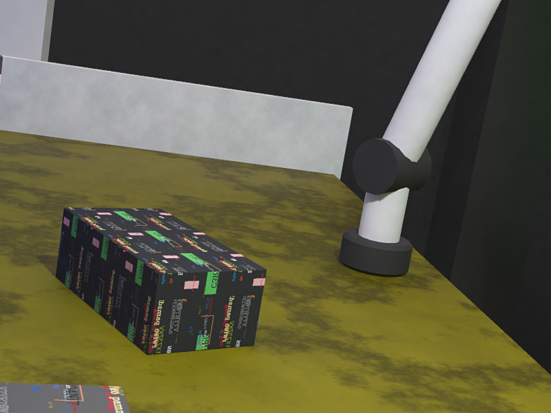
The box near (160, 279) is how far from the camera? In mm, please. Just the number. Answer: 703
The spot at pixel (107, 294) is how far from the camera? In mm, please. Just the number. Answer: 769
The spot at pixel (323, 338) is how far from the camera? In mm, please. Just the number. Answer: 816
The spot at pixel (185, 244) is how far from the camera? In mm, please. Just the number. Answer: 789
The spot at pixel (472, 73) is how far from the camera? In mm, please. Just the number. Answer: 2718
The spot at pixel (414, 157) is how far from the camera? In mm, please. Just the number. Answer: 1024
Please report the distance between the lens and the spot at pixel (75, 128). In mm, please. Just the number. Answer: 1540
depth from camera for the spot at pixel (165, 352)
In mm, please. Just the number. Answer: 723
